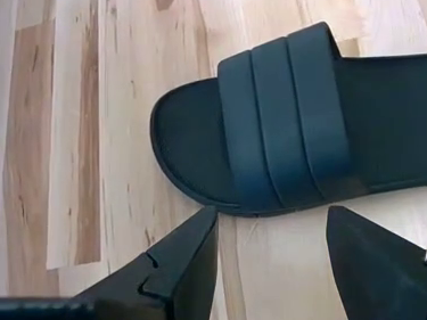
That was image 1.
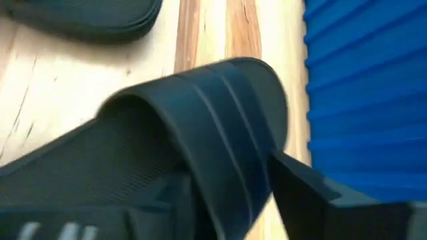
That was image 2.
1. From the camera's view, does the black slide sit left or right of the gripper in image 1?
Right.
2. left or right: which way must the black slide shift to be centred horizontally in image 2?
Right.
